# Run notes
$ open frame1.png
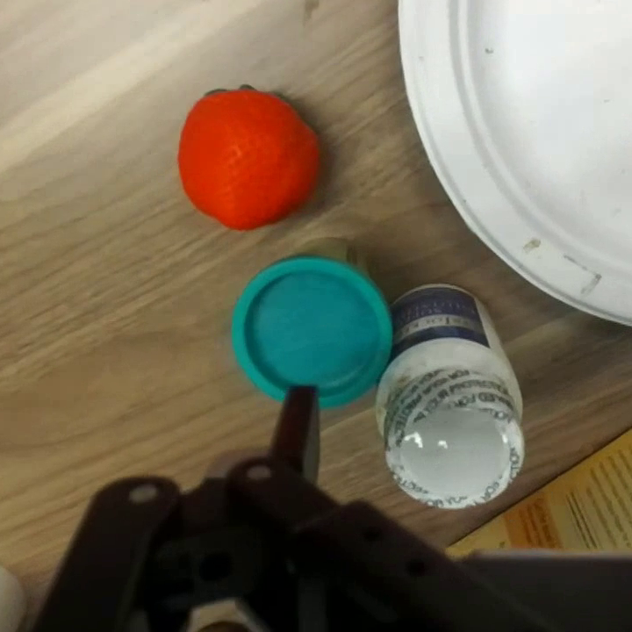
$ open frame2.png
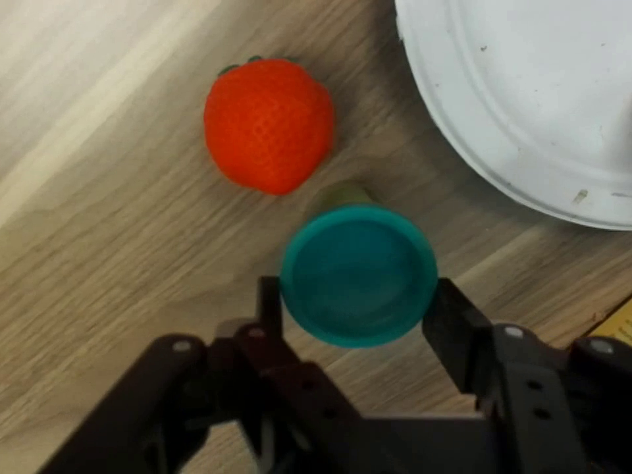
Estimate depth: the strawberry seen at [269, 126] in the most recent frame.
around 15.0 centimeters
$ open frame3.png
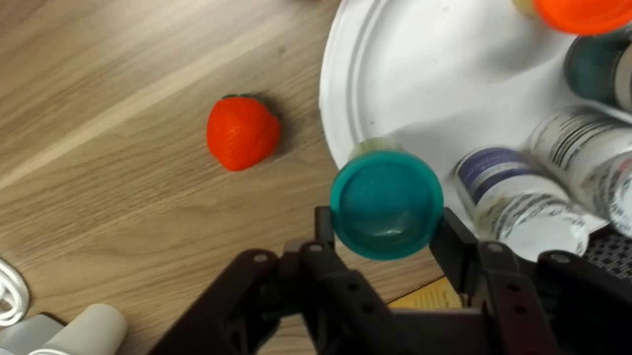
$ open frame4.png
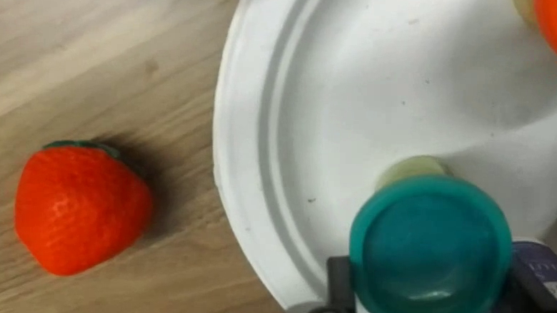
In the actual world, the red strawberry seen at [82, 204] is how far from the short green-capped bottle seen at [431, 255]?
around 11.7 centimeters
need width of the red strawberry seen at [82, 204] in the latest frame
around 4.4 centimeters
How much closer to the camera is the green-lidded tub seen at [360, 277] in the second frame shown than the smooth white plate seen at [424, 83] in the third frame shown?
5.7 centimeters
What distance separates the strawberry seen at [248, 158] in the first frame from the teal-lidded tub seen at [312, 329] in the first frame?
around 5.6 centimeters
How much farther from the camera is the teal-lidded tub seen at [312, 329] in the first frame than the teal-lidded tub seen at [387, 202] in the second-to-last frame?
4.1 centimeters
